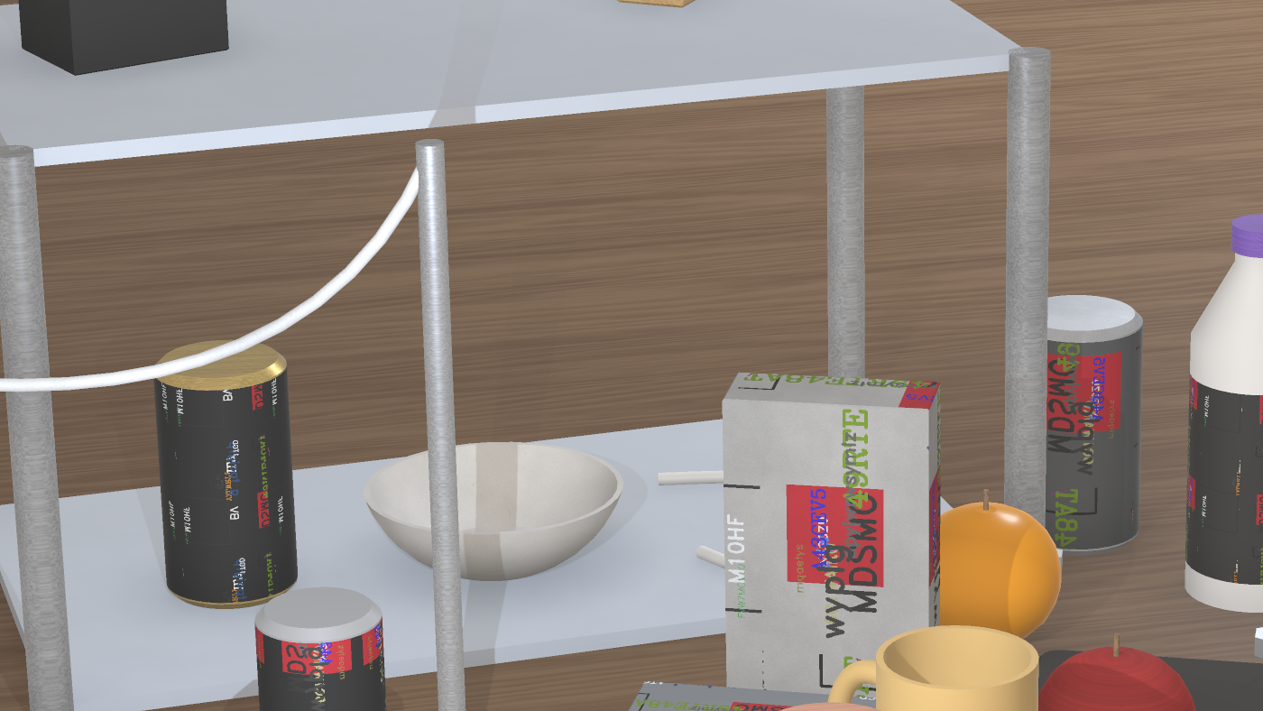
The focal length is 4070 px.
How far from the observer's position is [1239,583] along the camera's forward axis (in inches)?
79.29

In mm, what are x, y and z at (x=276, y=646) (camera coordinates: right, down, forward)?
(-147, 120, 1683)

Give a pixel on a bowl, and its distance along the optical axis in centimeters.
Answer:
(501, 506), 212.3 centimeters

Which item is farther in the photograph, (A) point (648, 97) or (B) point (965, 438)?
(B) point (965, 438)

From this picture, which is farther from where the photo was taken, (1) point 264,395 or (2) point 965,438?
(2) point 965,438

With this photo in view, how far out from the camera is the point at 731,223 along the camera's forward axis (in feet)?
8.710

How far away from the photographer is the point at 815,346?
2.418 meters

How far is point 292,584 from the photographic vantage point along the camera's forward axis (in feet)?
6.710

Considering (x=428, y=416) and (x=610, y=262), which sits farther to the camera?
(x=610, y=262)

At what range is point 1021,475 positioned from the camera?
2.017 m

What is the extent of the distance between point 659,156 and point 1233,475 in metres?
0.876

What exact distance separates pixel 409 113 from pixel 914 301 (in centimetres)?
67.7

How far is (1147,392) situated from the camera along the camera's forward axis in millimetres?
2328

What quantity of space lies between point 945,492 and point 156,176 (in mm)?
803

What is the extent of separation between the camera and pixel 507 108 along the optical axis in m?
1.892

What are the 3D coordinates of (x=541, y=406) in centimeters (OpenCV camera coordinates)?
(-5.1, 2.9, 232.8)

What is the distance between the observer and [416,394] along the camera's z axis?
2351 mm

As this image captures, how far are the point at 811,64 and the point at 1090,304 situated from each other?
0.787ft
